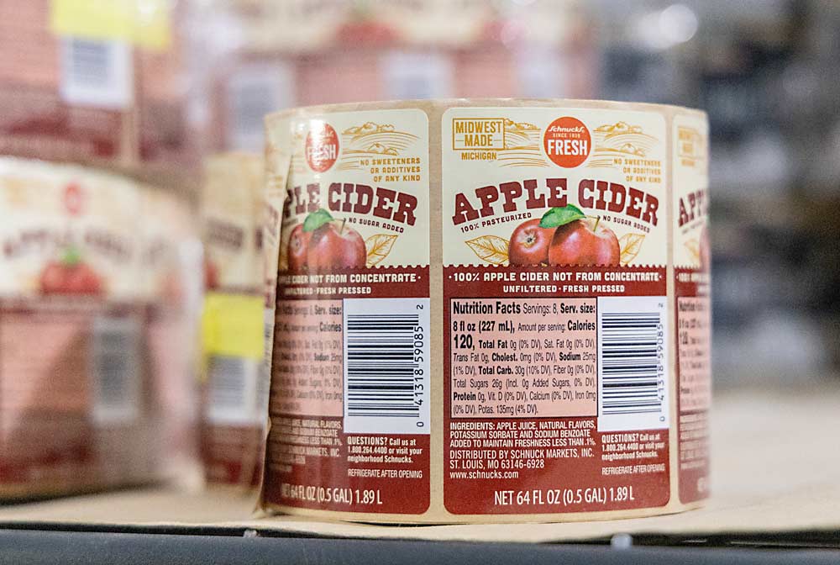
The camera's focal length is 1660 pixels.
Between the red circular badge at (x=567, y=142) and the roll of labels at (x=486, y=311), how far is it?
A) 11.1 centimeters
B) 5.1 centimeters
B) 5.1 centimeters
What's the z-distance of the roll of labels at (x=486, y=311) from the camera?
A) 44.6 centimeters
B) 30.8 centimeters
A) 44.6 centimeters
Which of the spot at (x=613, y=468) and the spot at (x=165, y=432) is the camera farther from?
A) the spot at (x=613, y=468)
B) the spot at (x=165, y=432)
B) the spot at (x=165, y=432)
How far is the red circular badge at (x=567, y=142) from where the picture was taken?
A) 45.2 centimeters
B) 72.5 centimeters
A) 45.2 centimeters
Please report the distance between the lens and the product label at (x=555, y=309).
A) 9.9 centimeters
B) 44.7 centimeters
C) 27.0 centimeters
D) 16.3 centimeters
B) 44.7 centimeters
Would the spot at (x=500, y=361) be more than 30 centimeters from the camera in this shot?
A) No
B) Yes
B) Yes
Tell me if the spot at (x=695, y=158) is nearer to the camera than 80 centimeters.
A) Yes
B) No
A) Yes
